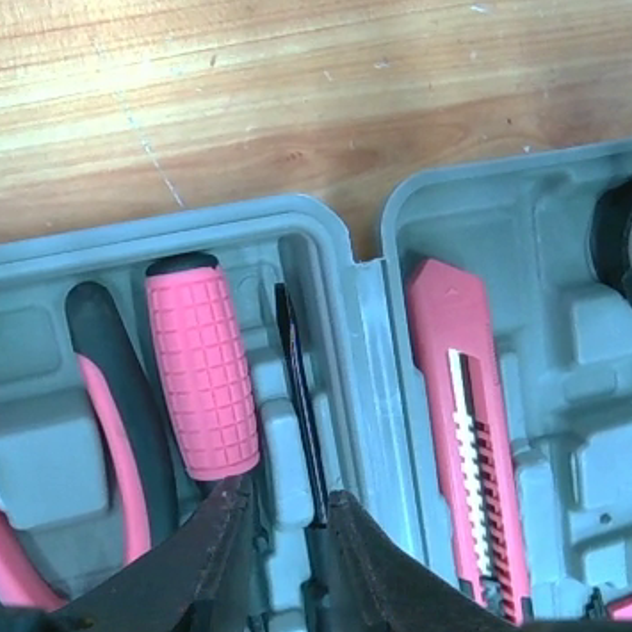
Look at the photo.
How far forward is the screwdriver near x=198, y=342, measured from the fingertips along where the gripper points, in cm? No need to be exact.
4 cm along the approach axis.
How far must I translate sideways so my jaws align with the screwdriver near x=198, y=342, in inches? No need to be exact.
For the screwdriver near x=198, y=342: 1 in to the left.
